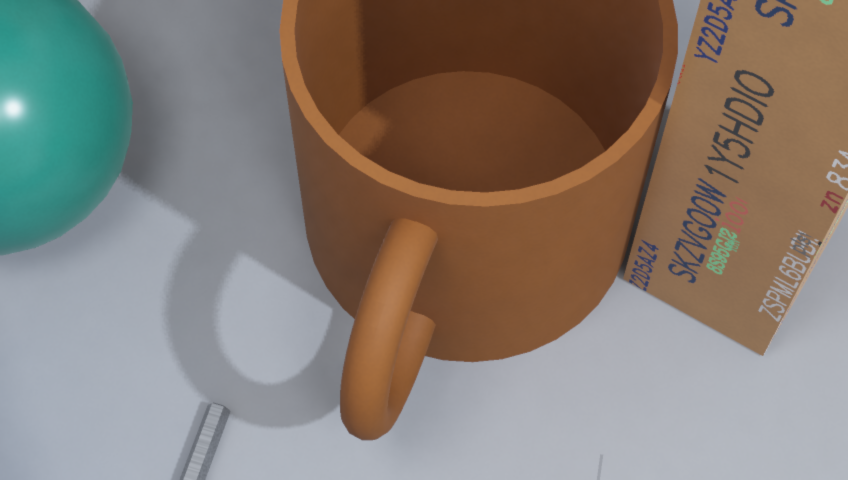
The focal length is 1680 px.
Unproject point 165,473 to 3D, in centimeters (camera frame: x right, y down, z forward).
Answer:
(-6.0, 5.4, 38.8)

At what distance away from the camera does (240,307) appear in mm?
405

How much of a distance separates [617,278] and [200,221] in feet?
0.339

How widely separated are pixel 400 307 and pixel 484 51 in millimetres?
112

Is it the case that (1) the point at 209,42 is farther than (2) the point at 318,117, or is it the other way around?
(1) the point at 209,42

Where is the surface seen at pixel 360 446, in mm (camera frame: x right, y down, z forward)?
(-15, 48, 390)

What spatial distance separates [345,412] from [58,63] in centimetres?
10.1

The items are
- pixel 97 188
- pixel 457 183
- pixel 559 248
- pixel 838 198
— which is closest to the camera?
pixel 838 198

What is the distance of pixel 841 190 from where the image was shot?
321mm

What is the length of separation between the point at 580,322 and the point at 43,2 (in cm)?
14.5

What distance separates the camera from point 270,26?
0.439m

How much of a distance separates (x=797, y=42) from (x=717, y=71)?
2.4 cm

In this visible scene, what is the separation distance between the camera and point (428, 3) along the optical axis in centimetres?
39.7

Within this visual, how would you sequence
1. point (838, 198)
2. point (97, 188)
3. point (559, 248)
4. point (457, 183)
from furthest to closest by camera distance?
point (457, 183)
point (97, 188)
point (559, 248)
point (838, 198)

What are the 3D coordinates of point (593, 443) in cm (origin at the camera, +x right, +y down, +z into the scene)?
(3.9, 4.7, 39.1)

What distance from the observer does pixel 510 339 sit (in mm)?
389

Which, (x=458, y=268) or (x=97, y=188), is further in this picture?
(x=97, y=188)

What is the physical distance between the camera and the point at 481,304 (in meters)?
0.367

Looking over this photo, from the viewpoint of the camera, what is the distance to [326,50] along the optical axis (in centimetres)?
38.1

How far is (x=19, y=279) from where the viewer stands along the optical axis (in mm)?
408

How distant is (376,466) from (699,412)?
0.077 m

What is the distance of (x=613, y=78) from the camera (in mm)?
392
